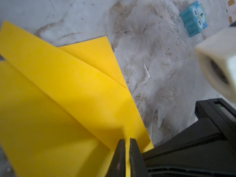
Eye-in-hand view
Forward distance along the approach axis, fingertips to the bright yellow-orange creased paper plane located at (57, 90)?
12 mm
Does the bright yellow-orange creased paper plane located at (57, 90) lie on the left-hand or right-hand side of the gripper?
left
